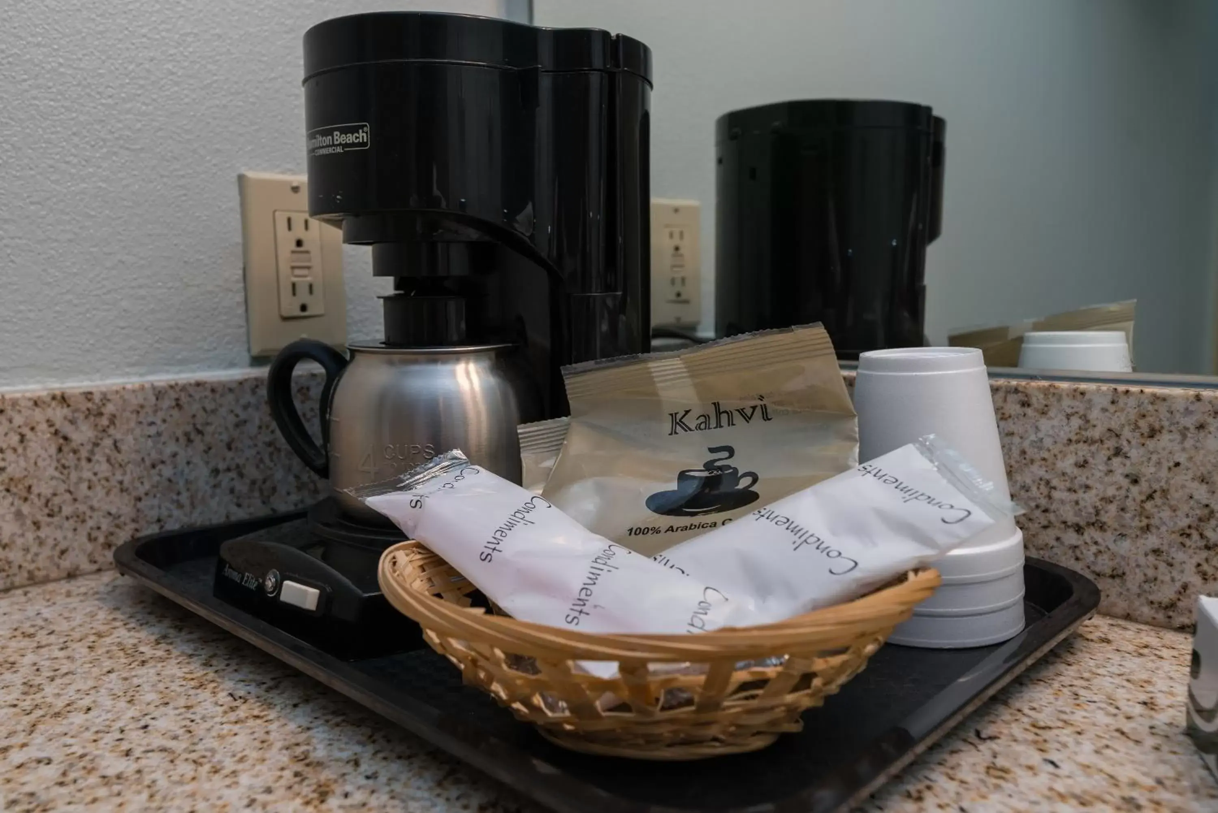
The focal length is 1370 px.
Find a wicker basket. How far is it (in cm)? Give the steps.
Location: (647, 673)
Edges: (389, 600), (856, 673)
Apparent size = sqrt((856 - 389)^2 + (673 - 600)^2) = 473 px
Physical size: about 15.9 cm
Distance = focal length * physical size / apparent size = 1370 * 15.9 / 473 = 46.1 cm
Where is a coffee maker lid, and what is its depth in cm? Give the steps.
Location: (468, 43)
Edges: (305, 38), (651, 52)
Apparent size = sqrt((651 - 305)^2 + (52 - 38)^2) = 346 px
Physical size: about 16.0 cm
Distance = focal length * physical size / apparent size = 1370 * 16.0 / 346 = 63.4 cm
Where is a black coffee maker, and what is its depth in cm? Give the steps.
Location: (459, 256)
Edges: (308, 636), (542, 32)
Apparent size = sqrt((542 - 308)^2 + (636 - 32)^2) = 648 px
Physical size: about 30.8 cm
Distance = focal length * physical size / apparent size = 1370 * 30.8 / 648 = 65.1 cm
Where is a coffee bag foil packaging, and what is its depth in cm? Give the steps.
Location: (702, 434)
Edges: (546, 483), (845, 390)
Apparent size = sqrt((845 - 546)^2 + (483 - 390)^2) = 313 px
Physical size: about 13.9 cm
Distance = focal length * physical size / apparent size = 1370 * 13.9 / 313 = 60.8 cm
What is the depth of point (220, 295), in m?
0.777
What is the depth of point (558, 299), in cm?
68.2
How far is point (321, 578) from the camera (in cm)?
59.1
